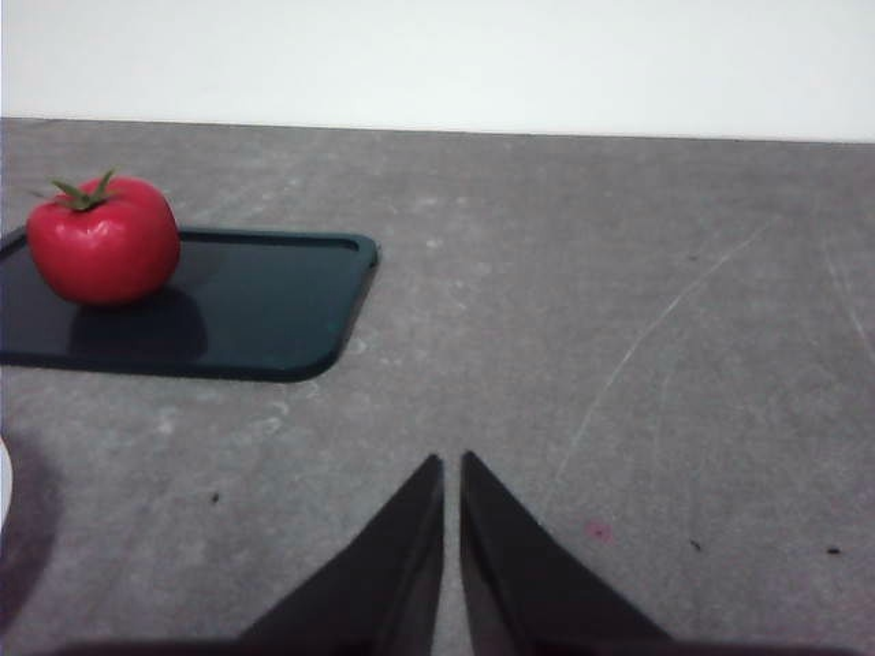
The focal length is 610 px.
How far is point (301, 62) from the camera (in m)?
0.658
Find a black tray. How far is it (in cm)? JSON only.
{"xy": [260, 306], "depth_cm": 37.9}
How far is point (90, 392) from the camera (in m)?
0.318
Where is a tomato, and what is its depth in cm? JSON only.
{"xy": [104, 238], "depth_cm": 33.9}
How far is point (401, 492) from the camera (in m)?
0.104
